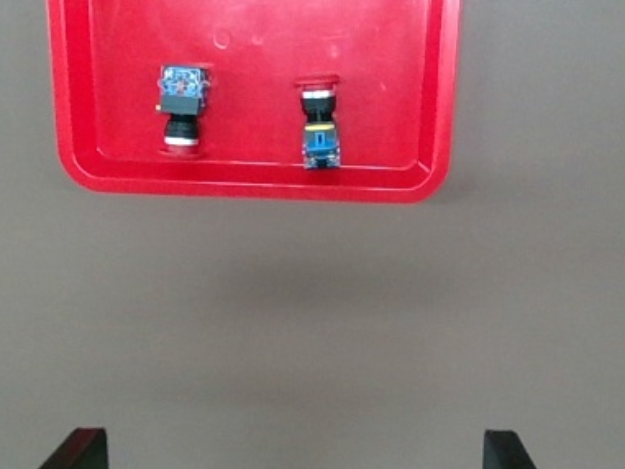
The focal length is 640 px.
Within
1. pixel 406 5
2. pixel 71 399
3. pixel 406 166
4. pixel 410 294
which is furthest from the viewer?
pixel 71 399

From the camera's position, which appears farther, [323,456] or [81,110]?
[323,456]

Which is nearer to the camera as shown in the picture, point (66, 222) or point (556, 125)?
point (556, 125)

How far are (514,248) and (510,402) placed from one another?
0.522 feet

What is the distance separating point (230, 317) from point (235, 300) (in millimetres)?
18

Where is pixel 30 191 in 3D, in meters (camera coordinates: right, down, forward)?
(-0.255, -0.040, 0.584)

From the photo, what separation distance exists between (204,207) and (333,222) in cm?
11.8

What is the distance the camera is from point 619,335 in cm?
59.8

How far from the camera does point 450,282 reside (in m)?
0.591

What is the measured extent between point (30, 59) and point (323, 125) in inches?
10.31

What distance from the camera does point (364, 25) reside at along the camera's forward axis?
0.527m

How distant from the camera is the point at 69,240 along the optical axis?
23.46 inches

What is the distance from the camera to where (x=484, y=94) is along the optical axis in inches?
21.24

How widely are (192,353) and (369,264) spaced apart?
0.631ft

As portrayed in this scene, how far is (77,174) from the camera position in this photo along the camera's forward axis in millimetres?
551

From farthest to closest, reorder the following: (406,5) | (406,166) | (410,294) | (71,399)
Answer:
(71,399) > (410,294) > (406,166) > (406,5)

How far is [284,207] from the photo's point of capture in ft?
1.892

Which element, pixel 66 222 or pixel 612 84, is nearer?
pixel 612 84

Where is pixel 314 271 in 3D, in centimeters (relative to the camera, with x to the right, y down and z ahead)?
(0.2, 3.4, 59.3)

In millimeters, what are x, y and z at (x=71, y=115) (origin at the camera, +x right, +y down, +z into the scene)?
(-202, -100, 537)

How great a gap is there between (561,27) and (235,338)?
40.7 centimetres

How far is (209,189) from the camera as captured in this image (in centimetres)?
54.8

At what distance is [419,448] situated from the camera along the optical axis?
643mm
